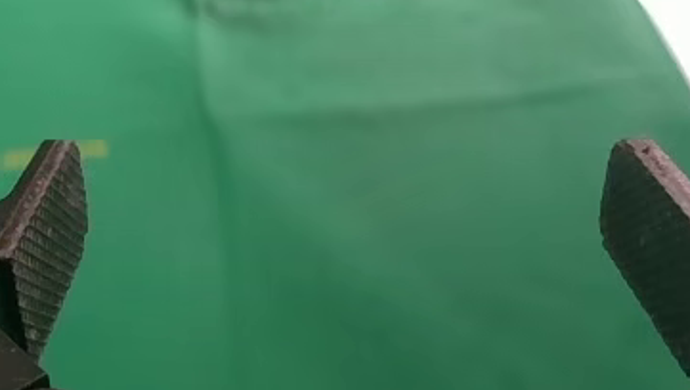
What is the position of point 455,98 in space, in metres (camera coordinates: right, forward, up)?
(0.058, 0.440, 0.051)

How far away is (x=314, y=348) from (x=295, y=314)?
0.058 ft

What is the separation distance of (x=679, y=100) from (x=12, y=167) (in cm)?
34.5

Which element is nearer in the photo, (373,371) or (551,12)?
(373,371)

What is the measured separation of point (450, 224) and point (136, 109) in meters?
0.167

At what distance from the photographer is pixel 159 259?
14.72 inches

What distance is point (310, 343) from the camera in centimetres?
35.7

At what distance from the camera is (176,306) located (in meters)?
0.361

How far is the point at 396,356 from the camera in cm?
35.7

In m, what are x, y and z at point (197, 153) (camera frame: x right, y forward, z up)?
(-0.073, 0.407, 0.020)

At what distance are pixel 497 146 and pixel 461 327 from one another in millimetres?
103

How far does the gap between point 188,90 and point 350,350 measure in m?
0.163

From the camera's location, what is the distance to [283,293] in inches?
14.53

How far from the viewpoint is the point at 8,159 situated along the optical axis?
397 mm

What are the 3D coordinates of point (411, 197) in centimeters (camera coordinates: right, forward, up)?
(3.1, 40.2, -0.1)

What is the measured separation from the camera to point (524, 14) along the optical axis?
1.575 ft

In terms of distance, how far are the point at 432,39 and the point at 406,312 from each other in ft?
0.552

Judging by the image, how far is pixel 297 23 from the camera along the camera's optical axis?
46.4 centimetres

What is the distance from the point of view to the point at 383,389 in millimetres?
348
